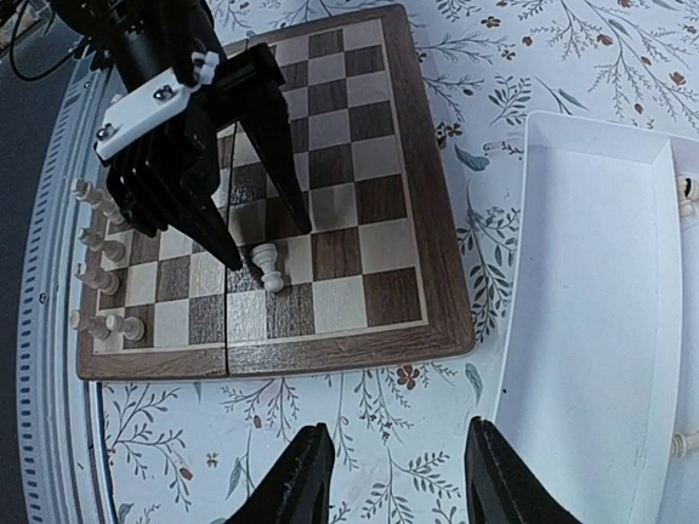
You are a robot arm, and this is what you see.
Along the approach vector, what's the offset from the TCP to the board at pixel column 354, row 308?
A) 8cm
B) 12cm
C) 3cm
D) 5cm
B
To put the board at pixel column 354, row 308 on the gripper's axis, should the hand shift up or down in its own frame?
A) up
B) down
B
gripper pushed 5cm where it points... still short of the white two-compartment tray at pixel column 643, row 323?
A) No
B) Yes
B
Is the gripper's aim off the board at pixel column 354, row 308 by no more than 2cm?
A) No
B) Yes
A
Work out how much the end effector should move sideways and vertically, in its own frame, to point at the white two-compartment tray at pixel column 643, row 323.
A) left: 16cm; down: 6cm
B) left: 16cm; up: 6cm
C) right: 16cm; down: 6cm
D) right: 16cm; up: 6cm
C
